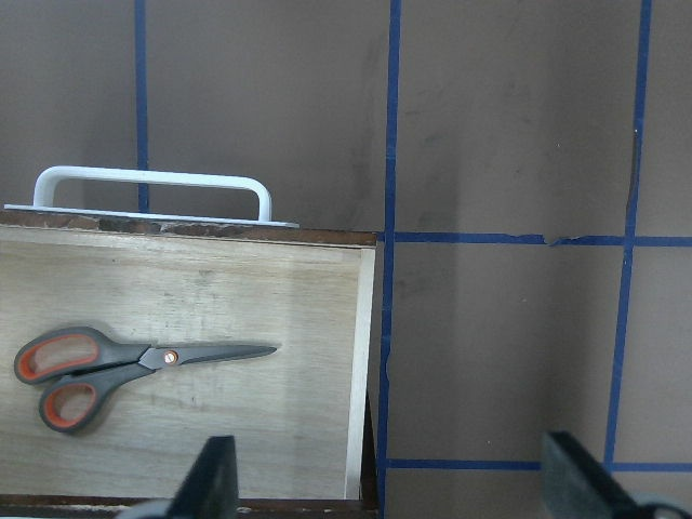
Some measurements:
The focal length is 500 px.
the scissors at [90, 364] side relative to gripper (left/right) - Left
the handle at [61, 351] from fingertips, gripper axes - Left 0.236m, down 0.034m, forward 0.227m
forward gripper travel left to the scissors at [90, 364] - 0.222m
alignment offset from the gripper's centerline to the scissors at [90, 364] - Left 0.211m, down 0.043m
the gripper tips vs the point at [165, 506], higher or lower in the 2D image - Higher
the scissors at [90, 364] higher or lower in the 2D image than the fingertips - Higher
